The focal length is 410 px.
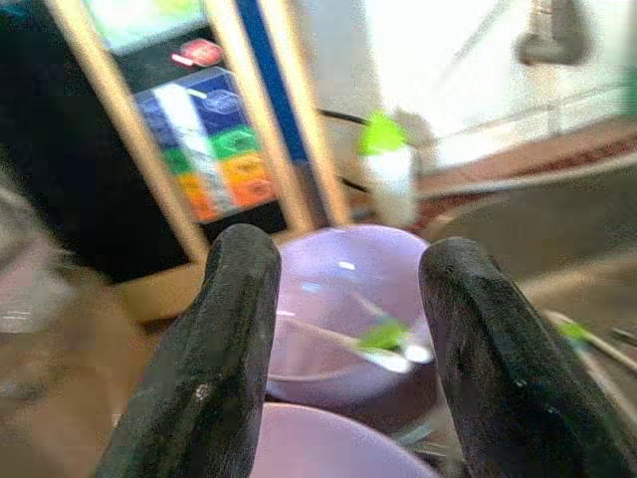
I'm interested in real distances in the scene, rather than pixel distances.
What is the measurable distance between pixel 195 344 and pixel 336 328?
0.21 m

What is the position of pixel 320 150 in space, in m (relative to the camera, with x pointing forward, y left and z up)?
(0.312, 0.000, 0.068)

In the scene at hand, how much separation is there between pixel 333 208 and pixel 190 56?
0.15m

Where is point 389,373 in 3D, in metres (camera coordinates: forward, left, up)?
(0.201, -0.034, -0.068)

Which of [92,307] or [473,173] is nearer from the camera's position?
[92,307]

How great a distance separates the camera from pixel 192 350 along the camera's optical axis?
2.43 inches

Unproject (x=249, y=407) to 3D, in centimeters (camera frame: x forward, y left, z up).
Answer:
(6.5, 1.2, -2.8)

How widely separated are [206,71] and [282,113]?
57 mm

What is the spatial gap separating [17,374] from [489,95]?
50.3 cm

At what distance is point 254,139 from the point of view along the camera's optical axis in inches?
11.52

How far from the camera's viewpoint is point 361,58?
0.43 m

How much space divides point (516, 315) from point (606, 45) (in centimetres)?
54.6

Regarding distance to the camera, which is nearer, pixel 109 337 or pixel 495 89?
pixel 109 337

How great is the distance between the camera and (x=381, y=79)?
0.45 meters

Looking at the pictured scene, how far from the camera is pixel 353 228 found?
31.0 cm

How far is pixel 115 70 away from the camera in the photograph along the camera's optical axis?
0.26 meters

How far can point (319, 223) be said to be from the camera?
334mm

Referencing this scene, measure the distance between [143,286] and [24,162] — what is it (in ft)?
0.41

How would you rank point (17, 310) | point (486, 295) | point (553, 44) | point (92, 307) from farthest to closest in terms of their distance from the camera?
point (553, 44) > point (92, 307) > point (17, 310) > point (486, 295)

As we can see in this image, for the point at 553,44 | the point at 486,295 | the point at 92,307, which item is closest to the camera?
the point at 486,295

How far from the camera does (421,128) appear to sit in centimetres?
47.8

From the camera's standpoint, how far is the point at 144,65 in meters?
0.26

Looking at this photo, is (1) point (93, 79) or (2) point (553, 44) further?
(2) point (553, 44)
